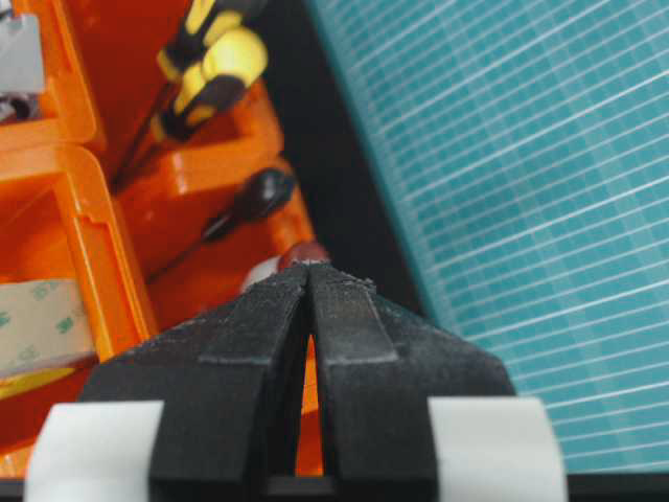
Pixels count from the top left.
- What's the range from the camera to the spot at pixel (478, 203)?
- Roughly 40.8 cm from the viewpoint.
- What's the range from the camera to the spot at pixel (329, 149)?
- Roughly 48.0 cm from the viewpoint.
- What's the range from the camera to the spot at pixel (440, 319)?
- Roughly 43.1 cm from the viewpoint.
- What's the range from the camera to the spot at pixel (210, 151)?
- Roughly 29.7 cm from the viewpoint.
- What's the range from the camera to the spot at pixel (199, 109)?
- Roughly 30.6 cm from the viewpoint.
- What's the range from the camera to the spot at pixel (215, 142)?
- Roughly 34.4 cm from the viewpoint.
